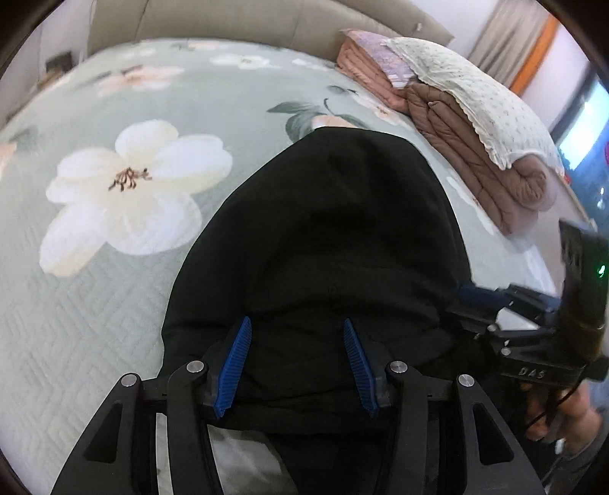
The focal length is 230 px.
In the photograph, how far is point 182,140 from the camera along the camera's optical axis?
0.187m

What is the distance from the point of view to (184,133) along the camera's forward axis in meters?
0.194

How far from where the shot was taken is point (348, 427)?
0.293 ft

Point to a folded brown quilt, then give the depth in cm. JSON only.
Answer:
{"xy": [476, 152], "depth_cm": 41.3}

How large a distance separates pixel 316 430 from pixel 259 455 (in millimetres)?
33

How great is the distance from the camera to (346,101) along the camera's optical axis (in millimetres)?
439

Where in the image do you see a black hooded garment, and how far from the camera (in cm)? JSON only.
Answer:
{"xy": [335, 229], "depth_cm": 12.8}

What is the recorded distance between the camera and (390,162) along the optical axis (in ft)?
0.437

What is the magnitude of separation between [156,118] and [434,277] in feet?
1.019

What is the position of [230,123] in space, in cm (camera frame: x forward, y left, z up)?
(22.8, 8.1, 15.6)

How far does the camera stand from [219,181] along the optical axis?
0.173m

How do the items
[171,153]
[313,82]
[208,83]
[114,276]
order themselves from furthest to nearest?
1. [313,82]
2. [208,83]
3. [171,153]
4. [114,276]

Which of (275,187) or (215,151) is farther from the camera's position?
(215,151)

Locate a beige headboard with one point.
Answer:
(228, 23)

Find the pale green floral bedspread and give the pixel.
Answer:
[95, 304]

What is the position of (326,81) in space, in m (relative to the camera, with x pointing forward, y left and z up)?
(0.512, -0.070, 0.493)

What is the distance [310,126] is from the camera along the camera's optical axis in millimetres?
285

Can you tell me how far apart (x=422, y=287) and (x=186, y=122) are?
10.72 inches

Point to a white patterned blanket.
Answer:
(468, 87)

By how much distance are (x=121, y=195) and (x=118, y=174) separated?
0.096 feet

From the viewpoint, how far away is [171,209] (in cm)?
14.4

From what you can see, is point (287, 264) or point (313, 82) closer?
point (287, 264)
